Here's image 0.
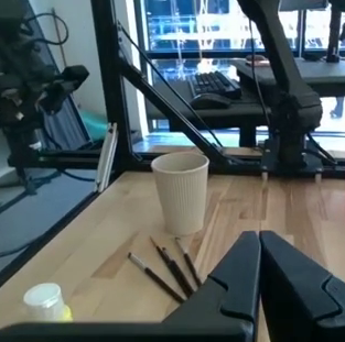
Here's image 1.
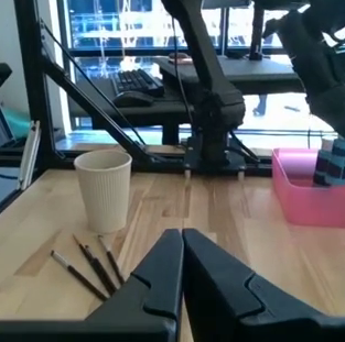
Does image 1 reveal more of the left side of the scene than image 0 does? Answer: No.
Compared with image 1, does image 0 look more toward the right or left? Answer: Left.
